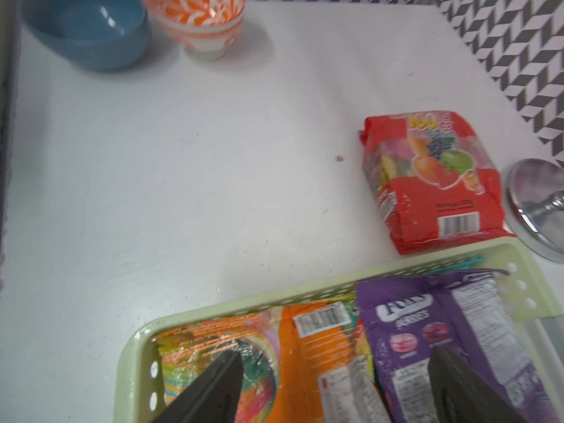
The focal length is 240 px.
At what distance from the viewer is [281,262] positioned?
0.769ft

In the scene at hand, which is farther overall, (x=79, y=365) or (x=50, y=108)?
(x=50, y=108)

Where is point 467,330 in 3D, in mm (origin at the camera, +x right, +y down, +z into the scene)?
(130, 78, 148)

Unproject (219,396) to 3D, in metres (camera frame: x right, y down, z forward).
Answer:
(-0.019, 0.055, 0.077)

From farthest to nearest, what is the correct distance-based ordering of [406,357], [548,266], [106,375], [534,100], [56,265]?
[534,100] > [548,266] > [56,265] > [106,375] > [406,357]

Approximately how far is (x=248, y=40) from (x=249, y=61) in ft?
0.141

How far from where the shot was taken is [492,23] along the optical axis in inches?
14.94

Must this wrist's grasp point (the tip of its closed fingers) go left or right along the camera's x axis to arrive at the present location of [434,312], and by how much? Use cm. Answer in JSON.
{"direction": "right", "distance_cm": 9.1}

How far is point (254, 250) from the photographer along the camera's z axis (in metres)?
0.237

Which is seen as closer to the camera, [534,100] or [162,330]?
[162,330]

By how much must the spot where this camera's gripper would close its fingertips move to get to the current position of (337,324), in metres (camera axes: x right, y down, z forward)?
(0.022, 0.021, 0.069)

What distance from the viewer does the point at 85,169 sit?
0.851 ft

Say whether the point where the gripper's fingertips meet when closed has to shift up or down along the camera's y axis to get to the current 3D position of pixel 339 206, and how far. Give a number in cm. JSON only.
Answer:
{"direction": "up", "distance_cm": 5.9}

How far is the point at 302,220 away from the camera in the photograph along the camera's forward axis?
9.99 inches

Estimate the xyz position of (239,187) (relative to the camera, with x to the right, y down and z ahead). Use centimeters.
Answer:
(-4.4, -2.4, 26.4)

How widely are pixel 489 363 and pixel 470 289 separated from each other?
0.048m

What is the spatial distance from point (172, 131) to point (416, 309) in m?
0.293

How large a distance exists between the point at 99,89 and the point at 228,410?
1.125 feet

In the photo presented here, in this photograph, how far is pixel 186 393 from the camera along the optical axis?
6.9 cm

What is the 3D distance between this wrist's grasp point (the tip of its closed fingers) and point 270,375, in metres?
0.075

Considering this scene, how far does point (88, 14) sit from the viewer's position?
0.332 m

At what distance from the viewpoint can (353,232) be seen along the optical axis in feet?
0.829

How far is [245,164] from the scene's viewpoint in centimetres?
27.6

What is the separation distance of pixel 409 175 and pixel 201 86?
0.271 metres

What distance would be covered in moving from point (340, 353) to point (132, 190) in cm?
23.5

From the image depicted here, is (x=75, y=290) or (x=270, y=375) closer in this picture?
(x=270, y=375)

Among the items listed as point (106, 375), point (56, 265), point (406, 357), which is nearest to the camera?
point (406, 357)
